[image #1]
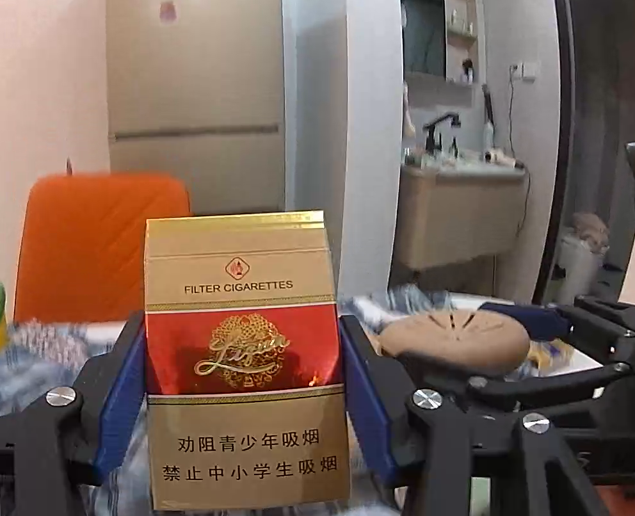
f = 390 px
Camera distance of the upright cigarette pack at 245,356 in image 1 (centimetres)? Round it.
11 cm.
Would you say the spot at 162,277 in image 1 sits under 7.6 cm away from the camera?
No.
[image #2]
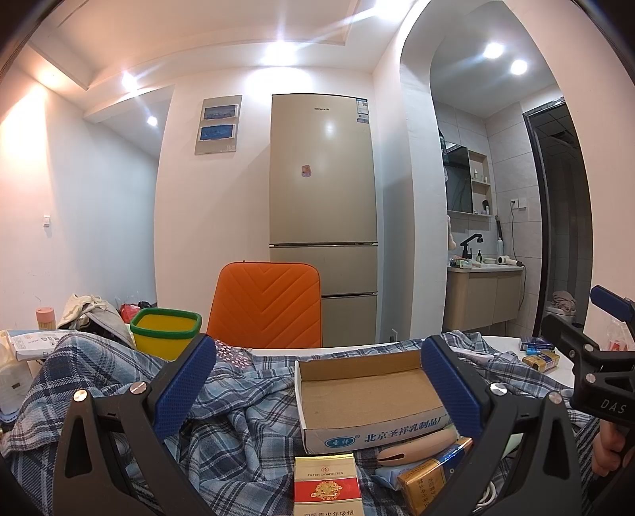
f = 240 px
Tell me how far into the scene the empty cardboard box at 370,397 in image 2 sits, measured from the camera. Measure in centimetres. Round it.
32 cm.
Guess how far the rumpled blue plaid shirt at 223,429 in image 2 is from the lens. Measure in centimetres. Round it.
23 cm.
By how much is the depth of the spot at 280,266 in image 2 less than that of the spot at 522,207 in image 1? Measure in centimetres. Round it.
111 cm.
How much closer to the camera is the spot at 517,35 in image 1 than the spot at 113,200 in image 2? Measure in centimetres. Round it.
38 cm.
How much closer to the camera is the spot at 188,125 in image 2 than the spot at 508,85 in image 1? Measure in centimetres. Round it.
43 cm.
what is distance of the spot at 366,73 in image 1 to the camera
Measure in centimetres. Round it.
126 cm.
